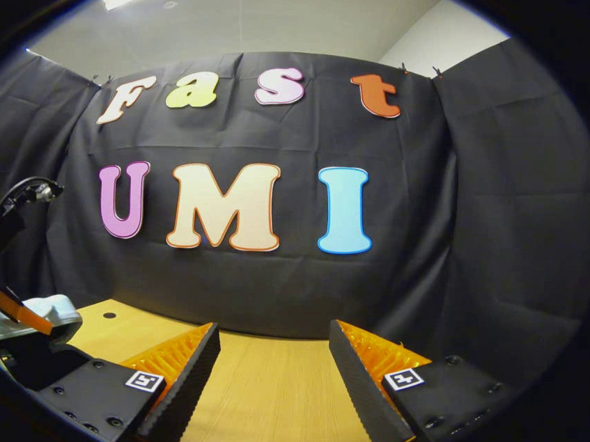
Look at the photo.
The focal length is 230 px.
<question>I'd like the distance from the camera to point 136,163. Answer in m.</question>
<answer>0.643</answer>
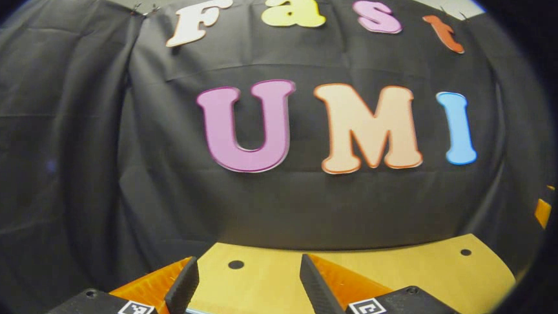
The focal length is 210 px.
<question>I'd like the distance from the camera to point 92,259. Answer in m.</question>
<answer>0.434</answer>
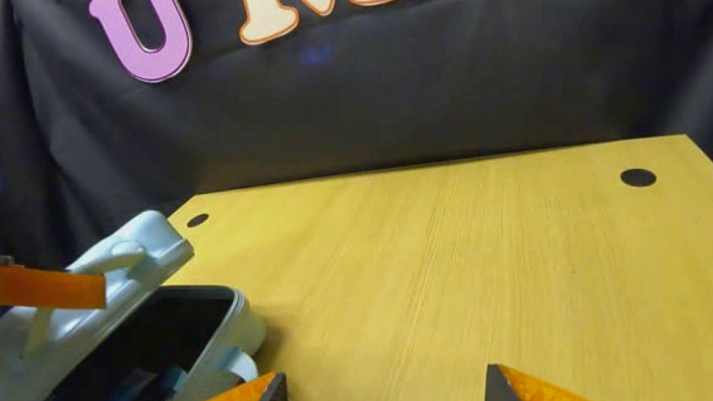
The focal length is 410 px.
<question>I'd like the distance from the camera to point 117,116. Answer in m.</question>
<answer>0.862</answer>
